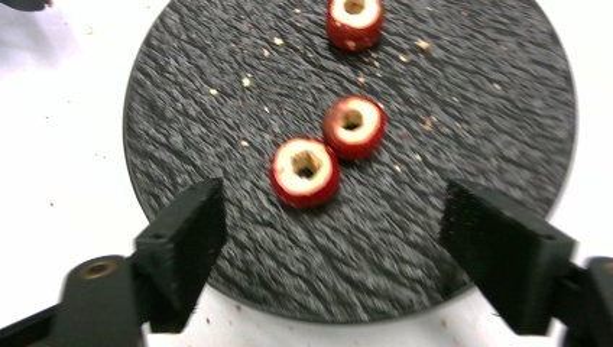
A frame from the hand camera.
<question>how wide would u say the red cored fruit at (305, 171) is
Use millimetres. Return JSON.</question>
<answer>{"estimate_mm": 28}</answer>
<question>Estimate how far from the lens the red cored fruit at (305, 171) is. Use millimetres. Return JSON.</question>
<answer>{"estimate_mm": 136}</answer>
